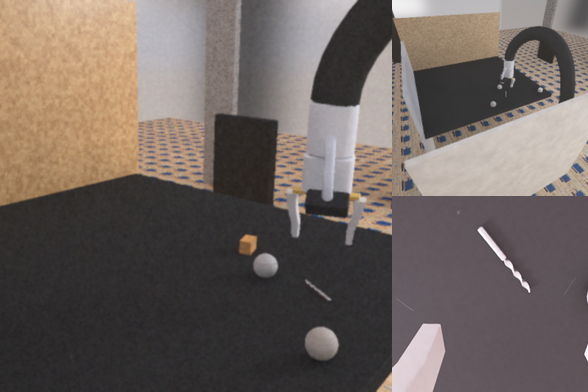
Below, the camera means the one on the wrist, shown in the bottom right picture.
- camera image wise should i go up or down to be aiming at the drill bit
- up
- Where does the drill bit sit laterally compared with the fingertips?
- left by 0.6 cm
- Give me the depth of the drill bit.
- 15.7 cm
